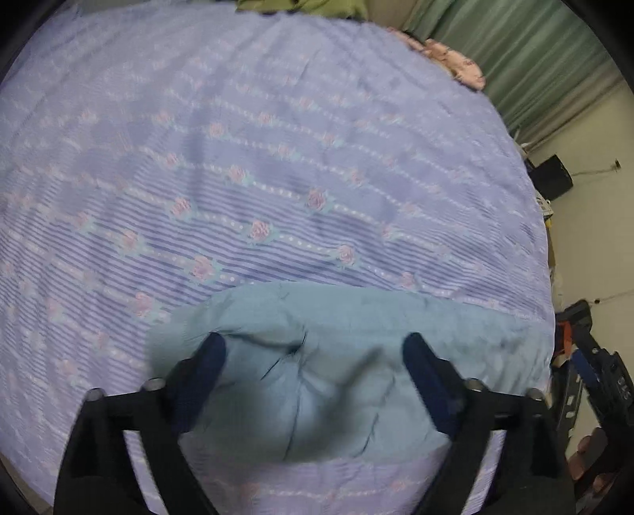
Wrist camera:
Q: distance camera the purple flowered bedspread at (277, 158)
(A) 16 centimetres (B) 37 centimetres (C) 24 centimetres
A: C
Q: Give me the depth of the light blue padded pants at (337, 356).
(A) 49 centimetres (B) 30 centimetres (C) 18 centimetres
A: C
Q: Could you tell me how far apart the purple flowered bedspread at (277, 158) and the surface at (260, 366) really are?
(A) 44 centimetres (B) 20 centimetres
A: B
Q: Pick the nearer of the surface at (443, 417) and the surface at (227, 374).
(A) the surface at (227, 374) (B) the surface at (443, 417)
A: B
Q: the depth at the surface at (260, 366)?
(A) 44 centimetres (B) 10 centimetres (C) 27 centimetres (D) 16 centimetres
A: D
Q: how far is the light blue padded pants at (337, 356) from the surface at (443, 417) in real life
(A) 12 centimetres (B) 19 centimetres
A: A
